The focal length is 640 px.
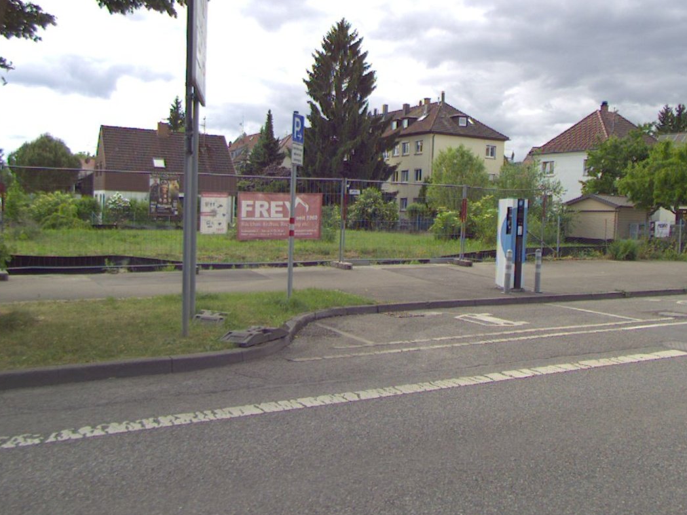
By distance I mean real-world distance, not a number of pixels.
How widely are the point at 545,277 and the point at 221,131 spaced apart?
50.5 meters

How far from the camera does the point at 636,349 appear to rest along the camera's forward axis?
24.7 feet

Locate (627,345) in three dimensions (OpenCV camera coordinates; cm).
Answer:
(333, 100, 766)

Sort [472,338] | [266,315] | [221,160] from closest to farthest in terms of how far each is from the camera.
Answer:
1. [472,338]
2. [266,315]
3. [221,160]

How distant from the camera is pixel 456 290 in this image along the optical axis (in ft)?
37.6

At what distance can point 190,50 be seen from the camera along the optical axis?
682 cm

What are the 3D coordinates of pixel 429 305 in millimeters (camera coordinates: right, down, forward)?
(1378, 732, 10470)

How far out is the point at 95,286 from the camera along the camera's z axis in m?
10.5

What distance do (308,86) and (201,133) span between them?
1205cm

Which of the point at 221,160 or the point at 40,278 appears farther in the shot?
the point at 221,160

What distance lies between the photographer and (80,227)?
3154cm

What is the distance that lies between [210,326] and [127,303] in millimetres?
1936

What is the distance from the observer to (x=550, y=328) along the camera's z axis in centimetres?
870

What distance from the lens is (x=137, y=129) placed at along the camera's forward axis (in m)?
56.4

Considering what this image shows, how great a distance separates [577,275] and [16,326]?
11800 millimetres

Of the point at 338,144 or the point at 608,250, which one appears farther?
the point at 338,144

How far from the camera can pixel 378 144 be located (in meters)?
64.5

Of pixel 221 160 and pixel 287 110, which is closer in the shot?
pixel 287 110

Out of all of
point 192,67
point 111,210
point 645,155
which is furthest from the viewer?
point 111,210

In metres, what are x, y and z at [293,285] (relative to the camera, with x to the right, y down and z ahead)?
(-0.87, 0.45, 11.12)

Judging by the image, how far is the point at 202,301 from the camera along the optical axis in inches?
337

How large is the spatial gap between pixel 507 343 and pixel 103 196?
49291 mm

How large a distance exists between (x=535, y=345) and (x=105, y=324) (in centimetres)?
490
